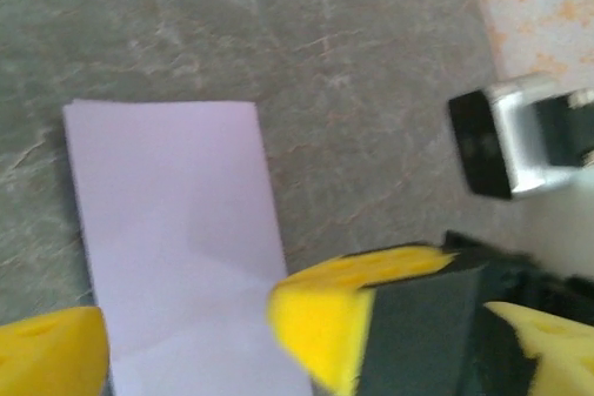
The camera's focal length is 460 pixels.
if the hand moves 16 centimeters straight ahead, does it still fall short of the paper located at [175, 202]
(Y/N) N
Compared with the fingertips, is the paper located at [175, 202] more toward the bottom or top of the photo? top
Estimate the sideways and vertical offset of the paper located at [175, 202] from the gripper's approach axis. left: 5.2 centimeters, then down: 4.1 centimeters
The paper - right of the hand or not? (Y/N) N
